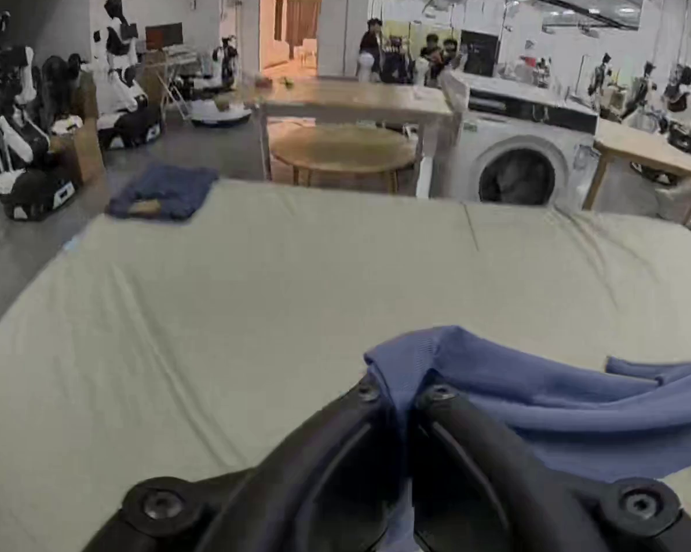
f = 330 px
Q1. Which is closer: the spot at pixel column 218, row 450, the spot at pixel column 390, row 273?
A. the spot at pixel column 218, row 450 B. the spot at pixel column 390, row 273
A1. A

Q2. How far is the spot at pixel column 413, row 109 away from the spot at pixel column 426, row 322?
A. 93.3 centimeters B. 48.3 centimeters
A2. A

Q3. Is the gap between the camera and the spot at pixel column 413, row 109 smaller than 300 centimeters?
A. No B. Yes
A3. B

Q4. Tell me if the spot at pixel column 228, row 345 is nearer to the camera than 70 centimeters.
A. No B. Yes
A4. B

Q5. In this image, is the spot at pixel column 426, row 322 over 30 centimeters away from the camera?
A. No B. Yes
A5. B

